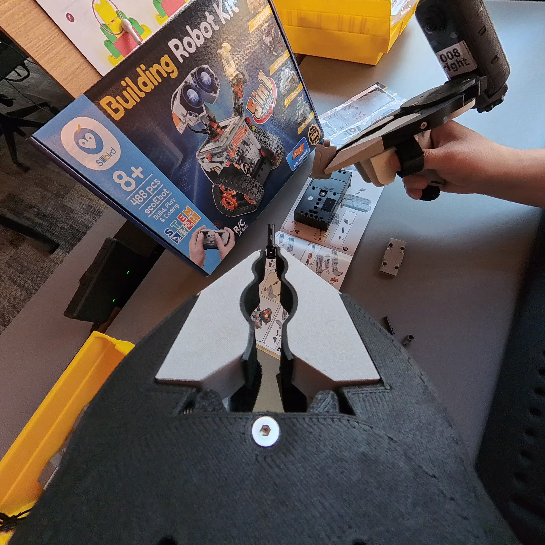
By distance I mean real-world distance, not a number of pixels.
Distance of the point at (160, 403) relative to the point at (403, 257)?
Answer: 35.7 centimetres.
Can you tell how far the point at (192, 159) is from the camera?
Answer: 28.3 centimetres.
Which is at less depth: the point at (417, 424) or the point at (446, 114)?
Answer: The point at (417, 424).
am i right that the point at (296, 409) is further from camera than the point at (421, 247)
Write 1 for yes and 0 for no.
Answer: 0
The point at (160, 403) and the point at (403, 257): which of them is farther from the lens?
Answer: The point at (403, 257).
